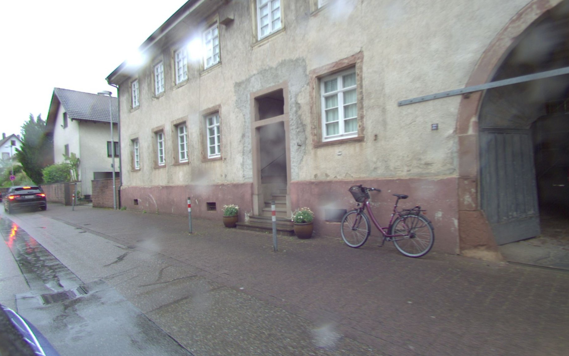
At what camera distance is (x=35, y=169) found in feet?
94.6

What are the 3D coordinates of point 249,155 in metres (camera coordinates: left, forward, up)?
(1.01, 8.74, 0.60)

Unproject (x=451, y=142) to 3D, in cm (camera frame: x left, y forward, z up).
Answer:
(-273, 517, 57)

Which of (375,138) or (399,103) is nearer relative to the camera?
(399,103)

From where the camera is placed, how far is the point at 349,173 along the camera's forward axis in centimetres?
646

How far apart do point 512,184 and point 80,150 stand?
27708mm

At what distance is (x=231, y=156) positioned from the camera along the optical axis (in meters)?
9.30

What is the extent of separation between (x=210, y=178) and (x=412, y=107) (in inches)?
265

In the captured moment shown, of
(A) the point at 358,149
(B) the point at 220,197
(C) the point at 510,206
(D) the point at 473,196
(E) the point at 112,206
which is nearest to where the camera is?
(D) the point at 473,196

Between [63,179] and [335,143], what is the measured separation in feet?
90.2

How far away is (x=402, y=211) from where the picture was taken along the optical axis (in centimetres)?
537

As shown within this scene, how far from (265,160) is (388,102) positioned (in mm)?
4370

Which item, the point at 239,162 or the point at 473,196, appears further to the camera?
the point at 239,162

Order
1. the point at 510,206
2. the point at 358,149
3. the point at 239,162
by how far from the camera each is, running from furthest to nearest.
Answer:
the point at 239,162, the point at 358,149, the point at 510,206

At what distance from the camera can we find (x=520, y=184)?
5.40 m

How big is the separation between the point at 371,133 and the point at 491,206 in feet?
7.66

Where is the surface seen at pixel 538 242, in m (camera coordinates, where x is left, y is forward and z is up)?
(-4.26, 5.30, -1.05)

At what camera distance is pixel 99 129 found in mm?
25313

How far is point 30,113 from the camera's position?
28.9 metres

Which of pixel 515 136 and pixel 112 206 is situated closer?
pixel 515 136

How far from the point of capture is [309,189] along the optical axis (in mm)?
7153

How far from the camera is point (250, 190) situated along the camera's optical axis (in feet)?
28.3

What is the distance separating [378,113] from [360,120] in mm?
426
